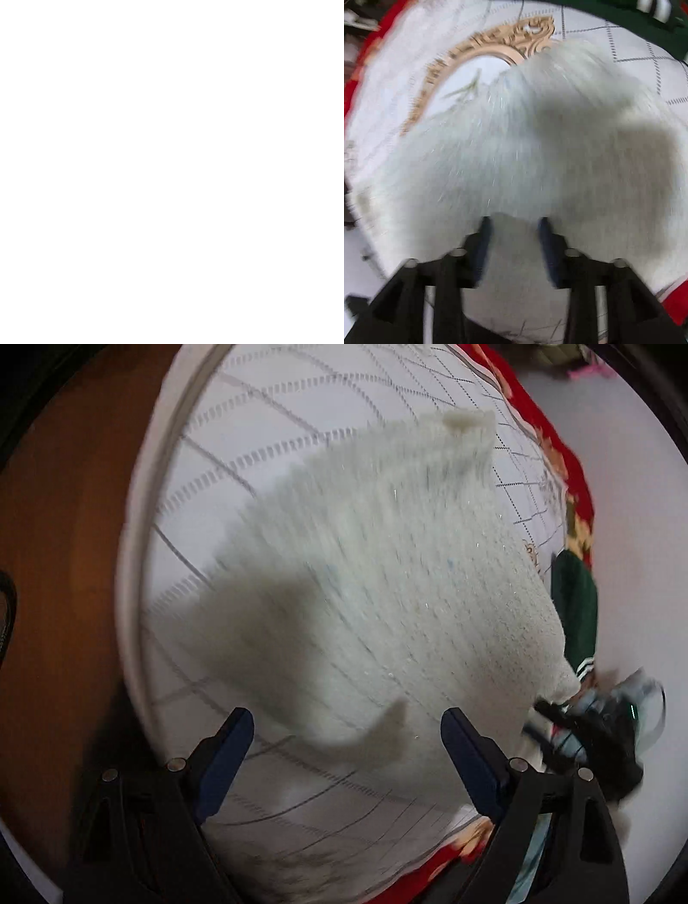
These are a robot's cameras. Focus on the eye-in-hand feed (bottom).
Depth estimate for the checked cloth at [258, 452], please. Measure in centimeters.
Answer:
The checked cloth at [258, 452] sits about 13 centimeters away.
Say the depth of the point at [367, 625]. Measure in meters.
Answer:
0.17 meters.
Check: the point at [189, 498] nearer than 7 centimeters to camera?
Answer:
no
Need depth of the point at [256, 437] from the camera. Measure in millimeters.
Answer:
Approximately 125 millimeters.
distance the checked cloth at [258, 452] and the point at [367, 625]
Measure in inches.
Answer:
That's roughly 5 inches.
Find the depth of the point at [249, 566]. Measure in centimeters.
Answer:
The point at [249, 566] sits about 14 centimeters away.
